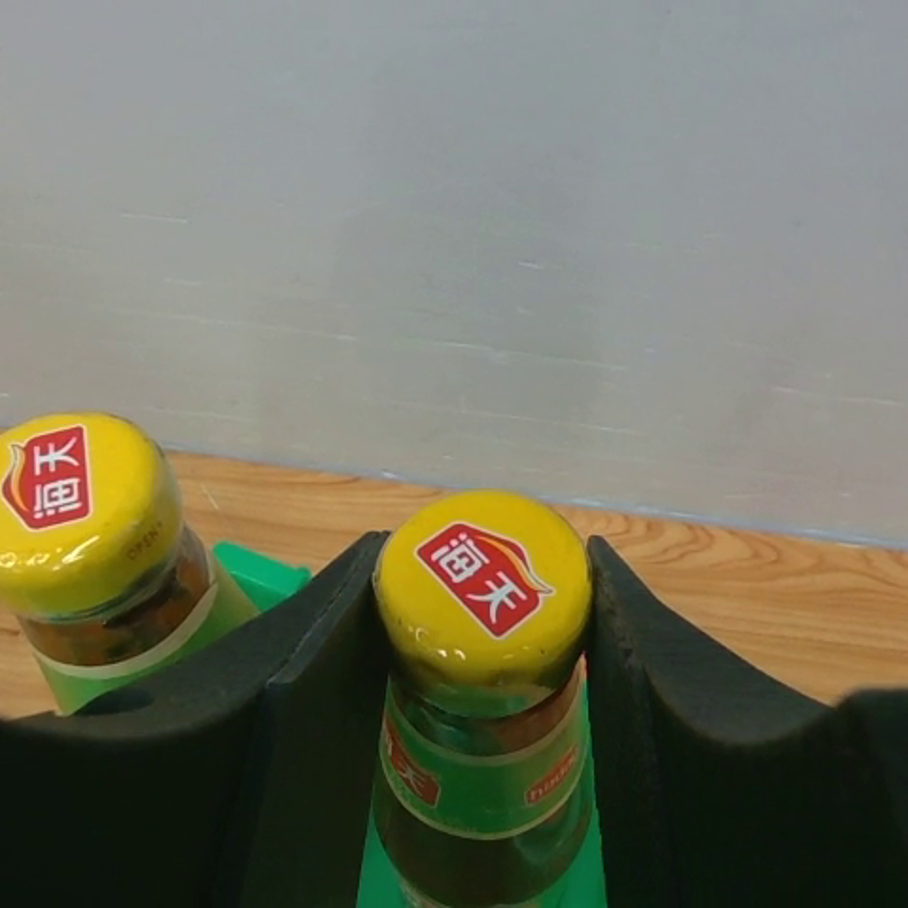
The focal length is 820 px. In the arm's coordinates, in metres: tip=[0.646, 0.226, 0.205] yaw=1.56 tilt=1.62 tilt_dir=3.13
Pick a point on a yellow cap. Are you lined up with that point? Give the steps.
Yellow cap: at (65, 515)
Where the gripper would land if it went straight down: (480, 848)
Offset right in the image: about -0.062 m
Offset up in the image: about -0.012 m (measured parallel to the ground, though from here the point appears above the landing spot)
Image right, in the arm's axes = (cos(yaw), sin(yaw)) = (cos(1.56), sin(1.56)) = (0.011, 1.000)
Image up, in the arm's axes = (-sin(yaw), cos(yaw)) = (-1.000, 0.011)
Move = offset right * image right + offset up * image up = -0.062 * (0.011, 1.000) + (-0.012) * (-1.000, 0.011) = (0.011, -0.062) m
New position = tip + move = (0.646, 0.226) + (0.011, -0.062) = (0.657, 0.164) m
Length of the move = sqrt(0.011^2 + (-0.062)^2) = 0.063 m
Lined up (within 0.02 m)? 0.063 >= 0.02, so no
